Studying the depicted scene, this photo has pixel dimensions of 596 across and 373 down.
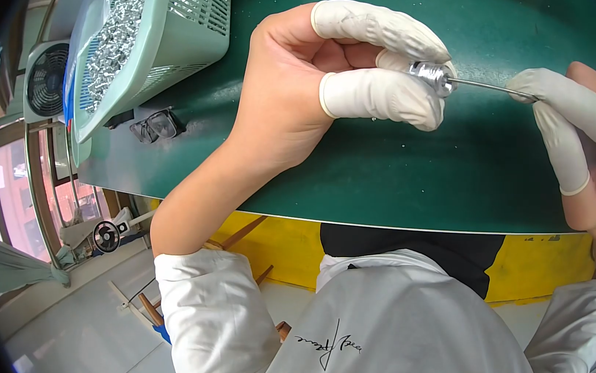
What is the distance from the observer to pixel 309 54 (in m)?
0.105

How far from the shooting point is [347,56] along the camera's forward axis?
0.108 metres

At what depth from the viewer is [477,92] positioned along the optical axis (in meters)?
0.116

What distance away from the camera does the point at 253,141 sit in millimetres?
119

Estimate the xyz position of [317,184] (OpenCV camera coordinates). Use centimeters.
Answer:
(1.7, -0.2, 19.3)

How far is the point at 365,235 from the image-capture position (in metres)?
0.424

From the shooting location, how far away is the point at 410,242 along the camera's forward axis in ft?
1.299

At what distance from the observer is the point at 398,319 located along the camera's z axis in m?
0.249

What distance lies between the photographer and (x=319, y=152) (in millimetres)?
186

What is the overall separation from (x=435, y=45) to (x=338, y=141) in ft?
0.407

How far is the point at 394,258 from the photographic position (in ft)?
1.316

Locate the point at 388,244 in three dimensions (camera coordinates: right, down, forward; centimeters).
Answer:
(18.0, 11.6, 41.3)

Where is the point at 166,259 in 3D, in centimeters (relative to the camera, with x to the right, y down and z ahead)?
(-17.5, 9.5, 24.9)
